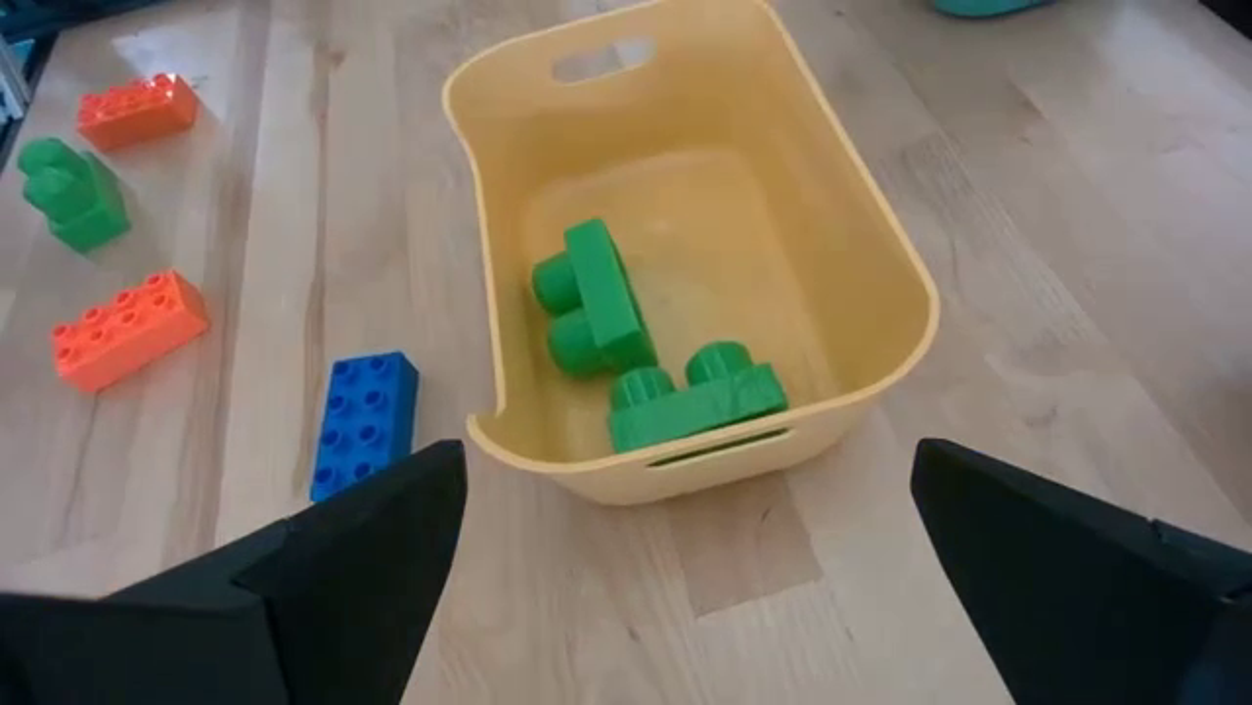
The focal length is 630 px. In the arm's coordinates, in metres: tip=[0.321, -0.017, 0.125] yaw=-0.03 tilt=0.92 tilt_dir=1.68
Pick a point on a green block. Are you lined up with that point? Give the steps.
Green block: pixel (597, 331)
Where the gripper would land if lowered vertically: (723, 601)
Error right in the image ≈ -0.040 m
Error up in the image ≈ 0.092 m
Image right, in the arm's axes = (cos(yaw), sin(yaw)) = (cos(-0.03), sin(-0.03)) = (1.000, -0.030)
Image up, in the arm's axes = (-sin(yaw), cos(yaw)) = (0.030, 1.000)
Move = error right × image right + error up × image up = -0.040 × (1.000, -0.030) + 0.092 × (0.030, 1.000) = (-0.037, 0.093) m
Target = tip + move = (0.321, -0.017) + (-0.037, 0.093) = (0.284, 0.076) m
Length of the move = √((-0.037)² + 0.093²) = 0.100 m
Lined up (within 0.02 m)? 0.100 ≥ 0.02, so no
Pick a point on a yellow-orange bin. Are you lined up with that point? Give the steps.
Yellow-orange bin: pixel (689, 147)
Where the gripper would land if lowered vertically: (723, 601)
Error right in the image ≈ -0.001 m
Error up in the image ≈ 0.213 m
Image right, in the arm's axes = (cos(yaw), sin(yaw)) = (cos(-0.03), sin(-0.03)) = (1.000, -0.030)
Image up, in the arm's axes = (-sin(yaw), cos(yaw)) = (0.030, 1.000)
Move = error right × image right + error up × image up = -0.001 × (1.000, -0.030) + 0.213 × (0.030, 1.000) = (0.005, 0.213) m
Target = tip + move = (0.321, -0.017) + (0.005, 0.213) = (0.326, 0.196) m
Length of the move = √(0.005² + 0.213²) = 0.213 m
Lined up (within 0.02 m)? 0.213 ≥ 0.02, so no
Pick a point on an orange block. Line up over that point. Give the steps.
Orange block: pixel (132, 329)
Where the gripper would land if lowered vertically: (723, 601)
Error right in the image ≈ -0.269 m
Error up in the image ≈ 0.123 m
Image right, in the arm's axes = (cos(yaw), sin(yaw)) = (cos(-0.03), sin(-0.03)) = (1.000, -0.030)
Image up, in the arm's axes = (-sin(yaw), cos(yaw)) = (0.030, 1.000)
Move = error right × image right + error up × image up = -0.269 × (1.000, -0.030) + 0.123 × (0.030, 1.000) = (-0.265, 0.131) m
Target = tip + move = (0.321, -0.017) + (-0.265, 0.131) = (0.056, 0.114) m
Length of the move = √((-0.265)² + 0.131²) = 0.296 m
Lined up to begin with (within 0.02 m)? 0.296 ≥ 0.02, so no
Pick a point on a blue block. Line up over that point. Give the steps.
Blue block: pixel (372, 390)
Where the gripper would land if lowered vertically: (723, 601)
Error right in the image ≈ -0.134 m
Error up in the image ≈ 0.080 m
Image right, in the arm's axes = (cos(yaw), sin(yaw)) = (cos(-0.03), sin(-0.03)) = (1.000, -0.030)
Image up, in the arm's axes = (-sin(yaw), cos(yaw)) = (0.030, 1.000)
Move = error right × image right + error up × image up = -0.134 × (1.000, -0.030) + 0.080 × (0.030, 1.000) = (-0.132, 0.084) m
Target = tip + move = (0.321, -0.017) + (-0.132, 0.084) = (0.189, 0.067) m
Length of the move = √((-0.132)² + 0.084²) = 0.156 m
Lined up to begin with (within 0.02 m)? 0.156 ≥ 0.02, so no
